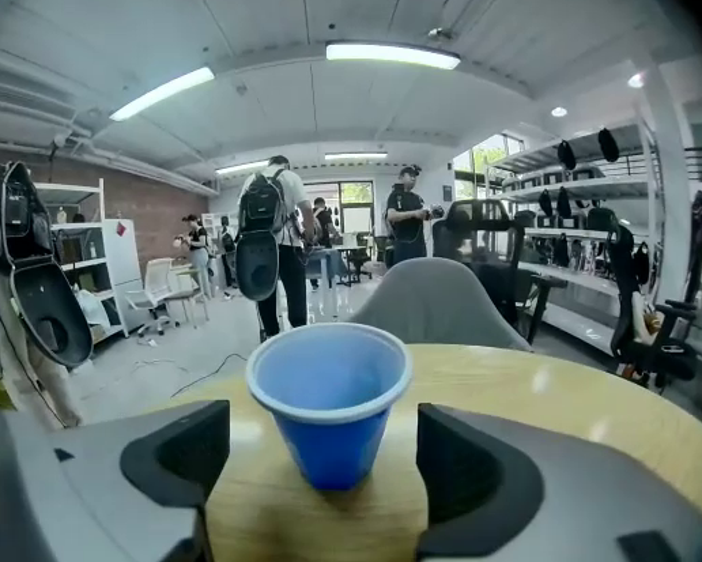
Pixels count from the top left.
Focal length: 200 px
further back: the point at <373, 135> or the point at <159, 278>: the point at <373, 135>
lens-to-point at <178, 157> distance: 3.03 m
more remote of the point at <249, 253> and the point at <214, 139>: the point at <214, 139>
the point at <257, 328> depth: 2.24 m
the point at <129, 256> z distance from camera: 1.97 m
